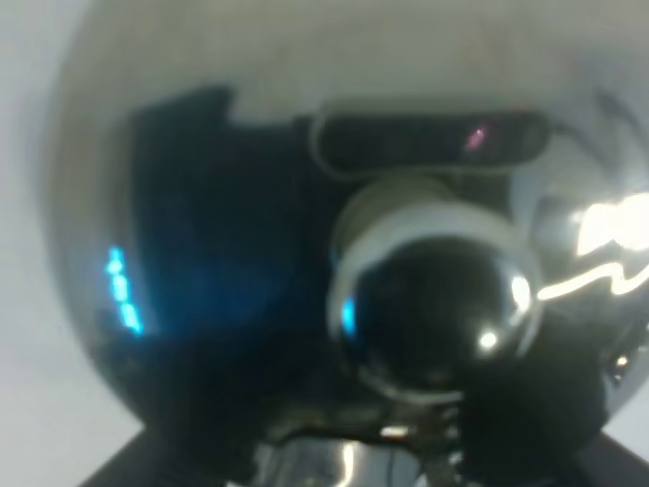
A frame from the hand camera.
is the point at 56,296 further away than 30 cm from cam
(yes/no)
No
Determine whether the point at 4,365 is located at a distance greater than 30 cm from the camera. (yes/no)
No
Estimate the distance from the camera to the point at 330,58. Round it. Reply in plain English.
16 cm from the camera.
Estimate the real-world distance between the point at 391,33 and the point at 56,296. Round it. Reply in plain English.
Roughly 11 cm in a straight line.
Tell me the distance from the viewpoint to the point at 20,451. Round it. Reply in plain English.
That's 17 cm.
